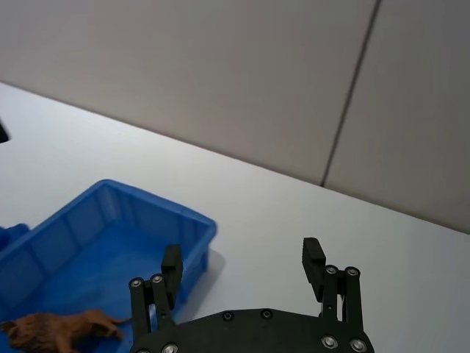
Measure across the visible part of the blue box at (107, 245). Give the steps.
Physical span ~ 16.4 cm
Opposite edges: (106, 180), (109, 314)
Apparent span = sqrt((109 - 106)**2 + (314 - 180)**2) = 134 px
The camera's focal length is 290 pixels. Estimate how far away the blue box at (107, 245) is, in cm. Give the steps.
Distance = focal length * physical span / apparent span = 290 * 16.4 / 134 = 35.5 cm
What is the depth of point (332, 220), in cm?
45.2
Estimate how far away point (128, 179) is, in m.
0.506
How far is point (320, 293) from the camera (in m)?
0.148
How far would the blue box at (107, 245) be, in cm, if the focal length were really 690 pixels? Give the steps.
Distance = focal length * physical span / apparent span = 690 * 16.4 / 134 = 84.4 cm
